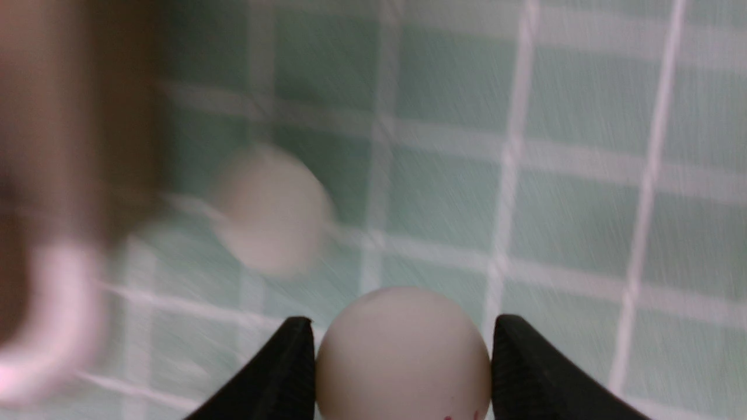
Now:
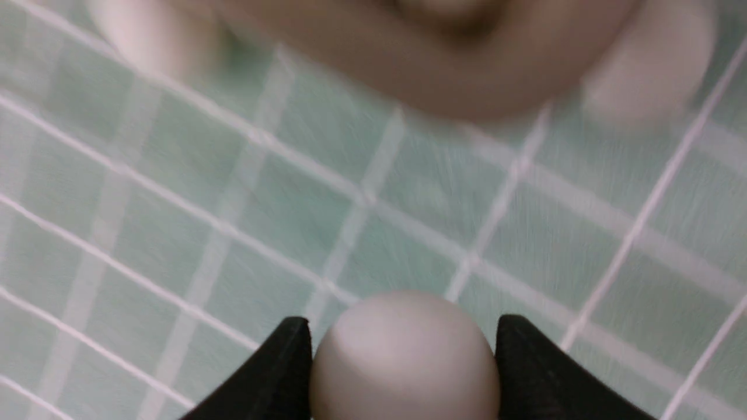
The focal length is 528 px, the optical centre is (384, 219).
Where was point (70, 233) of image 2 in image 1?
out of view
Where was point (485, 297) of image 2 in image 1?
[202, 392]
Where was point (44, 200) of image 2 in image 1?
out of view
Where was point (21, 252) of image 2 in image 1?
out of view
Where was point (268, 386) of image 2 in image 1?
on the gripper
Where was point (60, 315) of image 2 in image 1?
out of view
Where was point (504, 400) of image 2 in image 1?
on the gripper
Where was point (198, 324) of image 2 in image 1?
out of view
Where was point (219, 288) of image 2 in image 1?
out of view
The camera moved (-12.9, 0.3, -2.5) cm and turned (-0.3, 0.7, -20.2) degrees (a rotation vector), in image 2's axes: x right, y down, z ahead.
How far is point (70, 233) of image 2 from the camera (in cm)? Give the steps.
Match in image 1: out of view, so can't triangulate
Depth by eye ≈ 24.5 cm
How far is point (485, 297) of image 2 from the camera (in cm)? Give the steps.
Match in image 1: (202, 392)
Lens distortion: small
Without the rotation = (202, 392) rotated by (0.3, -0.7, 20.2) degrees = (147, 315)
Disparity in x = 147 − 485 = -338 px
Pixels from centre = 147 − 384 = -237 px
Depth = (focal length × move right − pixels from centre × move ahead) ÷ disparity = (528 × (-12.9) − (-237) × (-2.5)) ÷ (-338) = (-6811.2 − 592.5) ÷ (-338) = -7403.7 ÷ (-338) = 21.9 cm
